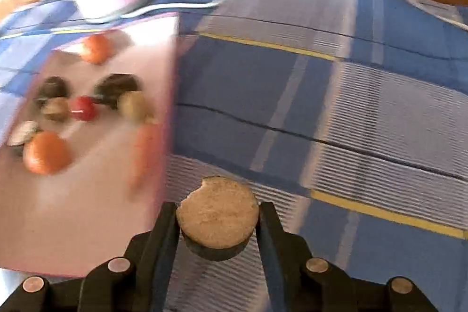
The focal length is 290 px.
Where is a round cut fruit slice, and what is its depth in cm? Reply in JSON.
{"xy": [216, 213], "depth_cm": 10.8}
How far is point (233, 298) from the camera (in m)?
0.152
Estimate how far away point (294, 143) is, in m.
0.221
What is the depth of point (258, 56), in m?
0.296
